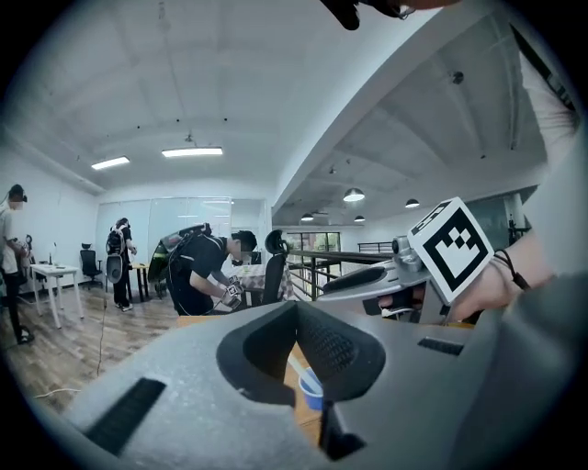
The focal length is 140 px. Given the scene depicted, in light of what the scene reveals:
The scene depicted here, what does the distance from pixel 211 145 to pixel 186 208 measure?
1.715m

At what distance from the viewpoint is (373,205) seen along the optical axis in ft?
21.251

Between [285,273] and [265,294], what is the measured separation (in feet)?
3.002

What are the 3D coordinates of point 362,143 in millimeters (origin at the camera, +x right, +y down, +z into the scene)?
(1804, -2407, 3099)

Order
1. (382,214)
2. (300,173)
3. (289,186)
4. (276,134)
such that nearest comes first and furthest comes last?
(300,173) → (289,186) → (276,134) → (382,214)

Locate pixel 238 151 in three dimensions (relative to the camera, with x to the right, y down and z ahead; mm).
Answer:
(-1487, -2173, 3214)

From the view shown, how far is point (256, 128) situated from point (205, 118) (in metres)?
1.141

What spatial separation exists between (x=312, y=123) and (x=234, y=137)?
2317 millimetres

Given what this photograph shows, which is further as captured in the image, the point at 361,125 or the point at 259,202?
the point at 259,202

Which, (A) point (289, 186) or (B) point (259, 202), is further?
(B) point (259, 202)

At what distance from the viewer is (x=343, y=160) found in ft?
12.527

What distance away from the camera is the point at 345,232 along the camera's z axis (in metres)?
7.362

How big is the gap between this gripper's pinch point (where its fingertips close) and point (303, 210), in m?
6.751

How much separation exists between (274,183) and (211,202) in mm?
1771

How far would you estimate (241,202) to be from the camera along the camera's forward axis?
3.582 m

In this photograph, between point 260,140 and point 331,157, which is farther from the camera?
point 331,157

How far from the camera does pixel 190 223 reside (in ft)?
9.710

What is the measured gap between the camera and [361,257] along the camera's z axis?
3.062ft

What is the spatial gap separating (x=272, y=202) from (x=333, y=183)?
2729mm

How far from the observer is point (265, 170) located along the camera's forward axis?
3.707 metres

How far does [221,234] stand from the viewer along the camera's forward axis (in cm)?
321.3

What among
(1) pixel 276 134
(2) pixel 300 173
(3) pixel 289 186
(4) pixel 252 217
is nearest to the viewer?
(2) pixel 300 173

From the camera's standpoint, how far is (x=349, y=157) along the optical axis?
367.5 cm

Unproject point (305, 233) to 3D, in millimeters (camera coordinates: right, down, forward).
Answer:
(537, -8, 6840)

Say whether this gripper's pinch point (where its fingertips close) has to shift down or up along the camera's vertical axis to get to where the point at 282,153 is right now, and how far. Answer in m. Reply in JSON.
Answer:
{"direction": "up", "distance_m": 1.792}

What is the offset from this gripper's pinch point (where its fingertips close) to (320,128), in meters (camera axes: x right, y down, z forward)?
(0.268, -1.190, 1.168)

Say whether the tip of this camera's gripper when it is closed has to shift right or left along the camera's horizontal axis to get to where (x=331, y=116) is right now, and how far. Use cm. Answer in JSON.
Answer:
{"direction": "right", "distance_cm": 34.2}
